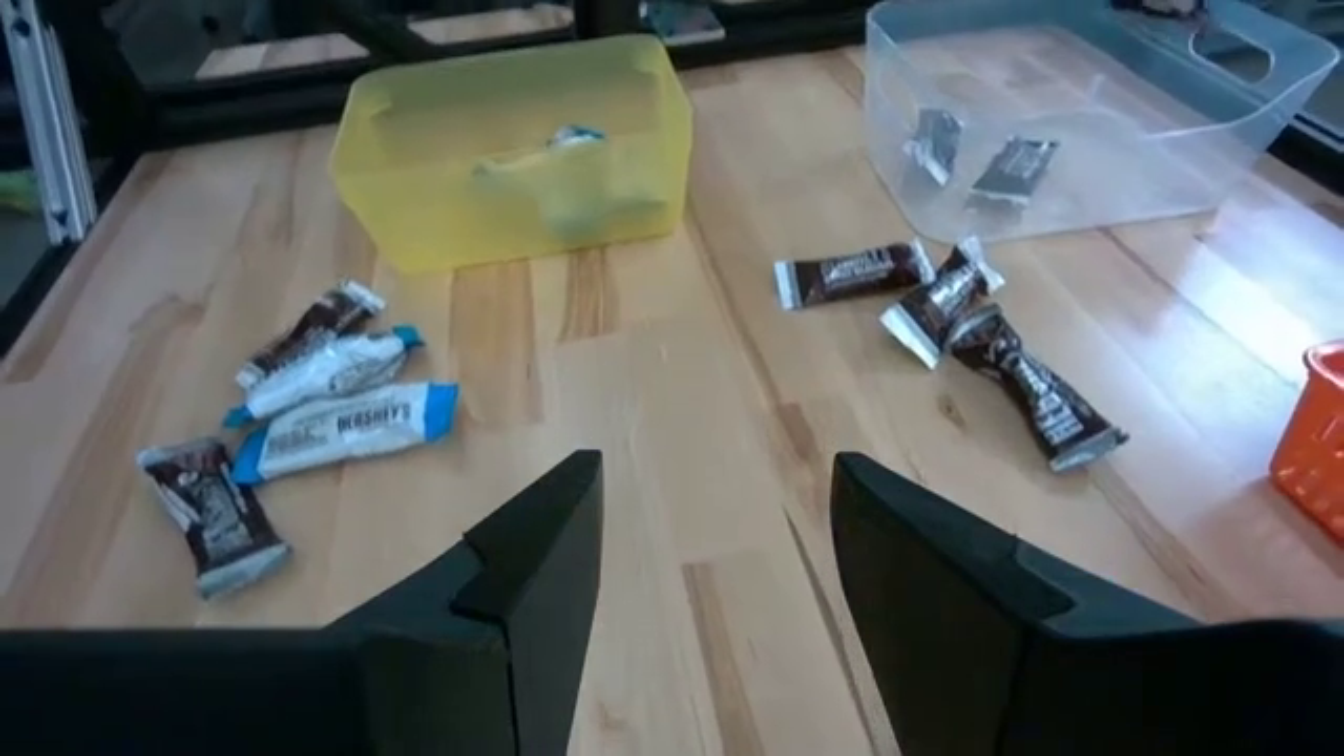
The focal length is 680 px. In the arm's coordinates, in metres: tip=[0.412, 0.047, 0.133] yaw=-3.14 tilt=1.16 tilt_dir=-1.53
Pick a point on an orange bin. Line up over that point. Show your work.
Orange bin: pixel (1309, 458)
Going straight down, the gripper lands: below the picture
Error right in the picture ≈ 0.205 m
Error up in the picture ≈ 0.085 m
Picture right, in the arm's axes = (cos(yaw), sin(yaw)) = (cos(-3.14), sin(-3.14)) = (-1.000, -0.002)
Picture up, in the arm's axes = (-sin(yaw), cos(yaw)) = (0.002, -1.000)
Move = error right × picture right + error up × picture up = 0.205 × (-1.000, -0.002) + 0.085 × (0.002, -1.000) = (-0.205, -0.085) m
New position = tip + move = (0.412, 0.047) + (-0.205, -0.085) = (0.207, -0.038) m
Distance to move = √((-0.205)² + (-0.085)²) = 0.222 m
Lined up to begin with (within 0.02 m)? 0.222 ≥ 0.02, so no
